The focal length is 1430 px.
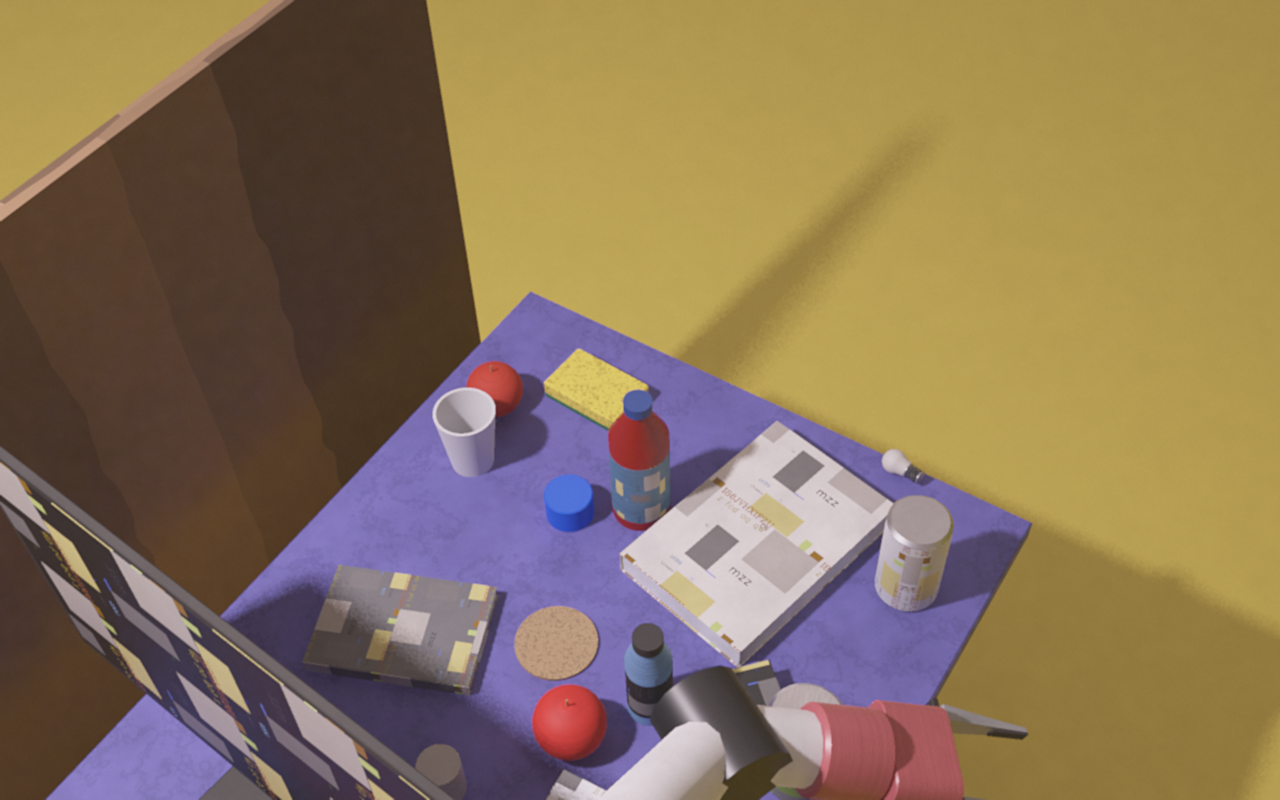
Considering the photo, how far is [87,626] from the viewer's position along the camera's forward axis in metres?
1.323

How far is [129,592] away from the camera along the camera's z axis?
110.2cm

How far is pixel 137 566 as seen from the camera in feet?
3.374

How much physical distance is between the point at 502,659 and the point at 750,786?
47.8 cm

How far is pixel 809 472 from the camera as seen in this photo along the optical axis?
1568 mm

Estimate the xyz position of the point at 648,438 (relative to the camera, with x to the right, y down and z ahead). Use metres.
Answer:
(0.009, 0.039, 1.457)

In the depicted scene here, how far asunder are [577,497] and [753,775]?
1.853ft

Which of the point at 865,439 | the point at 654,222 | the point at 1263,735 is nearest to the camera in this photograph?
the point at 1263,735

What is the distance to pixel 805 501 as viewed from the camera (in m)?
1.543

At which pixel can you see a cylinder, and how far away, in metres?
(443, 769), 1.334 metres

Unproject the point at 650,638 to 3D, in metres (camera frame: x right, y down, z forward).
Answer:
(0.010, 0.221, 1.325)

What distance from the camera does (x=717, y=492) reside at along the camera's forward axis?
5.098 ft

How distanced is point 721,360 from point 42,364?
55.54 inches

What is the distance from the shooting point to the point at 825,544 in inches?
59.33

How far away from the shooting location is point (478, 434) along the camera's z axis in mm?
1548

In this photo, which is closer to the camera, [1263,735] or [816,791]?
[816,791]

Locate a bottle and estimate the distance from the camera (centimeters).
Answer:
(639, 463), 146.9 centimeters

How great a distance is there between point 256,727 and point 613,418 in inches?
24.58
